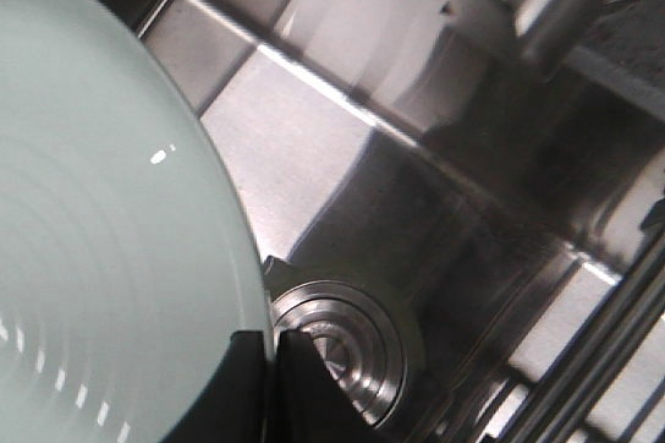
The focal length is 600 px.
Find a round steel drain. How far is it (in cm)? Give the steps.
Position in the image: (353, 334)
Endpoints: (292, 289), (401, 388)
Apparent size = sqrt((401 - 292)**2 + (388 - 289)**2) = 147 px
Actual size ~ 10.5 cm
Depth = focal length * actual size / apparent size = 600 * 10.5 / 147 = 42.9 cm
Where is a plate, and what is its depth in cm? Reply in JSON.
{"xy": [71, 267], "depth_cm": 14.5}
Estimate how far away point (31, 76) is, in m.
0.14
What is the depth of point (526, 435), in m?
0.24
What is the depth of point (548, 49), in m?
0.19
